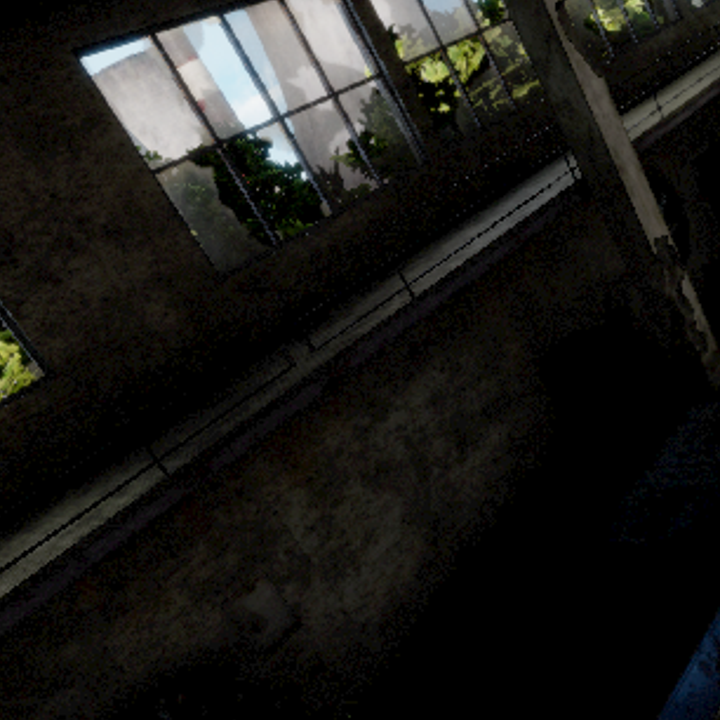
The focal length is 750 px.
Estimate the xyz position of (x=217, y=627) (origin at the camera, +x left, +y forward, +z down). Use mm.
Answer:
(1435, 8213, 2858)

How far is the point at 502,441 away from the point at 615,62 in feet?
24.9

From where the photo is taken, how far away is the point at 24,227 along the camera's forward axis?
7883mm

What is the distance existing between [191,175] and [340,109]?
56.4ft

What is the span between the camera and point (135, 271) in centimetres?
836

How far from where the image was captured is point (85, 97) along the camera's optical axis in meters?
8.38

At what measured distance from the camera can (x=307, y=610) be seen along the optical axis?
8.76 meters

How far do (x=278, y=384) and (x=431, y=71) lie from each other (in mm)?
15474

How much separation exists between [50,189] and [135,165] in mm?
887

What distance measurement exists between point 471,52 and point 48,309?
15436 mm

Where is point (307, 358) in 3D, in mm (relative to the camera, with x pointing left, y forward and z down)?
(418, 7133, 7)

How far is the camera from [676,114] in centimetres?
1011

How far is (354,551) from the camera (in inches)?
362

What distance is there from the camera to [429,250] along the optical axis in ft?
32.4

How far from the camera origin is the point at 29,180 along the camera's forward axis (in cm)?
797

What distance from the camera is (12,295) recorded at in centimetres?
773

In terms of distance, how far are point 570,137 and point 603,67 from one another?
19.2 ft

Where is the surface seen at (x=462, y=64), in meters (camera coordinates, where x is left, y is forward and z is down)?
(-2.81, 19.75, -7.56)
